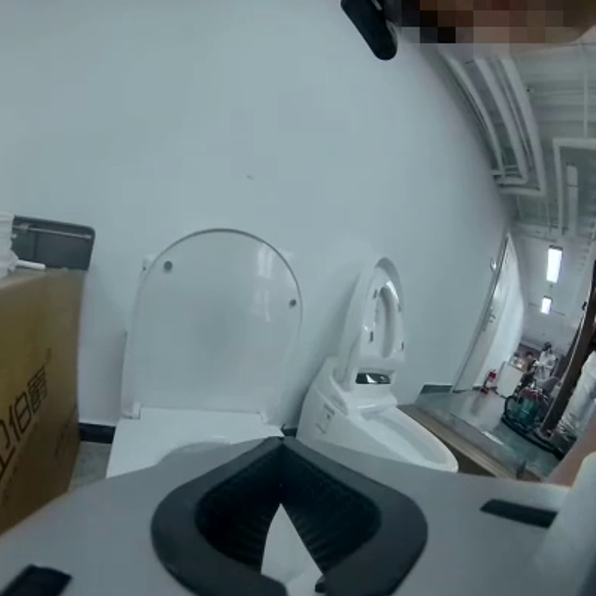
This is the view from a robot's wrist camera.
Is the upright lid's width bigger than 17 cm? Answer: Yes
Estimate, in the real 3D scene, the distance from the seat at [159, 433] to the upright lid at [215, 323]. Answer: 24.0 cm
